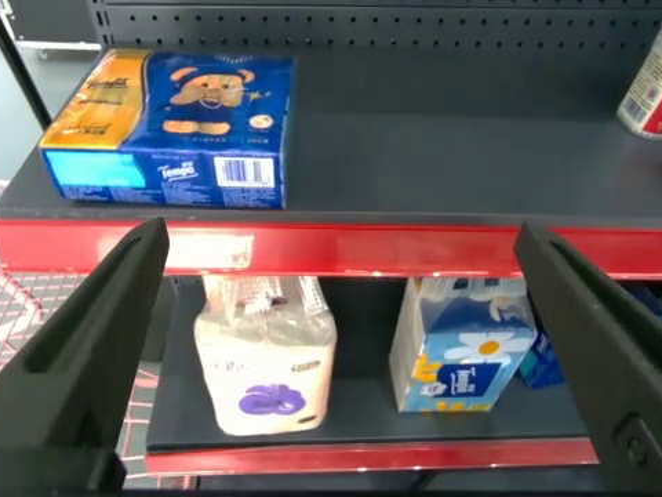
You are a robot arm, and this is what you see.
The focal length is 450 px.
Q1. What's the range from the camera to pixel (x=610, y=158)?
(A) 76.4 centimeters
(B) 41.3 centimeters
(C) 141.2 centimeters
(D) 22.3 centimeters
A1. (B)

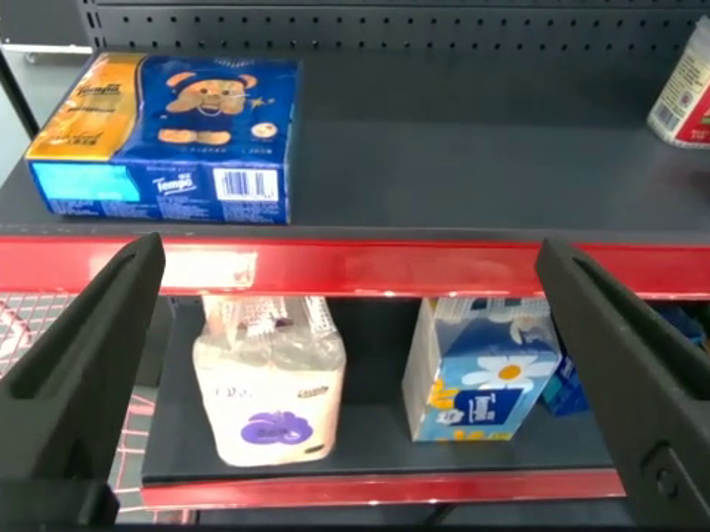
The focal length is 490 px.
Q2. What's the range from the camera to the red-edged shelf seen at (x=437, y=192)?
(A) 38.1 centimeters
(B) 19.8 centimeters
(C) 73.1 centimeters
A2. (A)

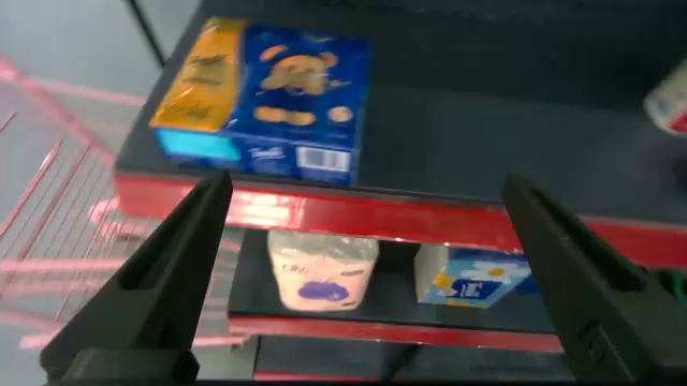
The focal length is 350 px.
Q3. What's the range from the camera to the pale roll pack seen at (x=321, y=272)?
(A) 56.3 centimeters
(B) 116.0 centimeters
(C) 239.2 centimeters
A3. (A)

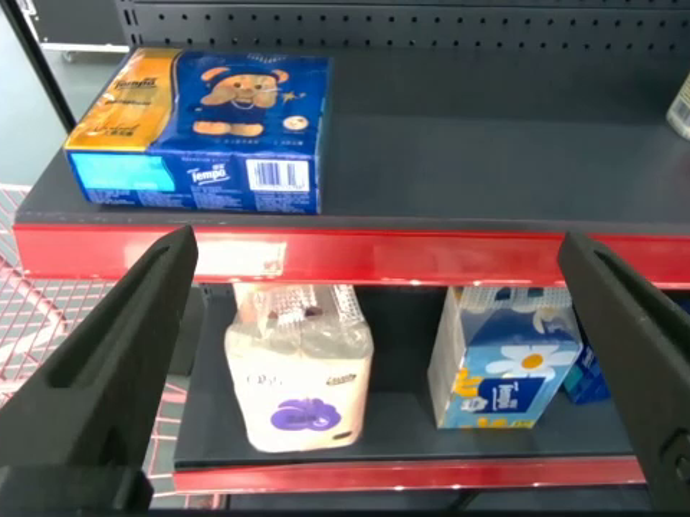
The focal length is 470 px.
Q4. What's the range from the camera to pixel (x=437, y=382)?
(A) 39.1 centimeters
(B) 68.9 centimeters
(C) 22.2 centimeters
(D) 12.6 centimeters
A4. (B)

